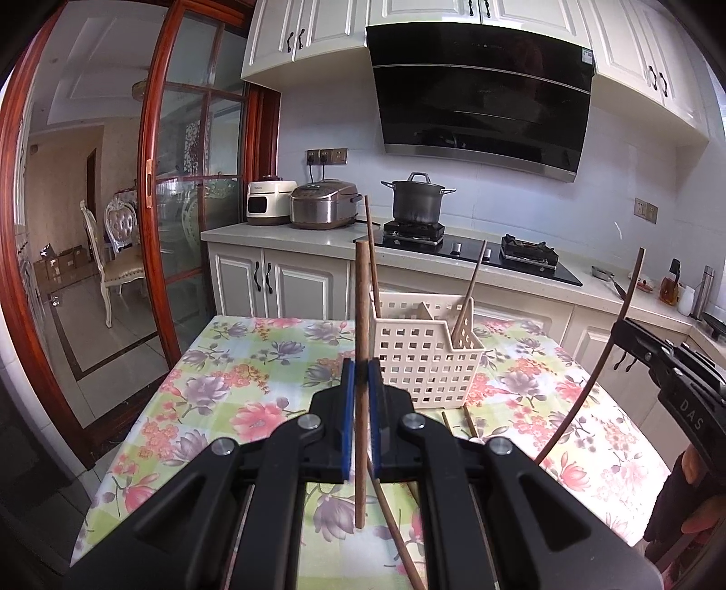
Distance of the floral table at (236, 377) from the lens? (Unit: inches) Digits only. 16.2
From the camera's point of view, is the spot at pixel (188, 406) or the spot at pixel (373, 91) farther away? spot at pixel (373, 91)
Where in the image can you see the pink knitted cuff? not in this picture
